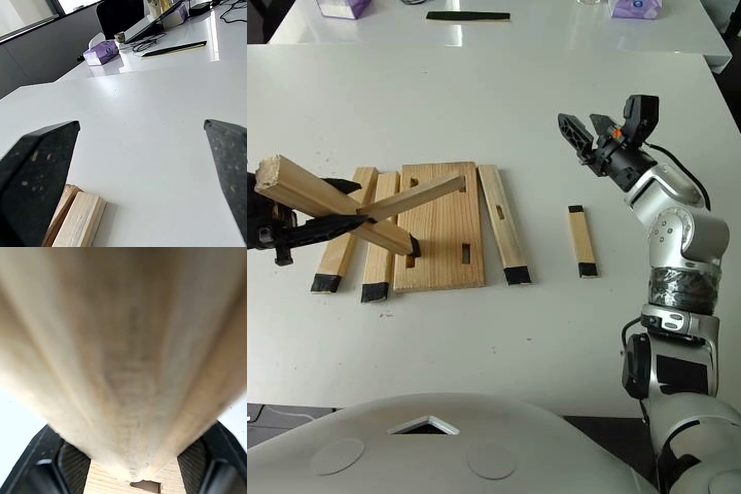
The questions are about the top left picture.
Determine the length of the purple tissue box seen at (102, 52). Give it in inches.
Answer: 5.7 inches.
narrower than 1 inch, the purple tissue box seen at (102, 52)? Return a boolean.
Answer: False
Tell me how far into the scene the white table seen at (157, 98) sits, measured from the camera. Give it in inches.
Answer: 15.2 inches.
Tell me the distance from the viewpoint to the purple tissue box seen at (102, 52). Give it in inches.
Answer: 28.8 inches.
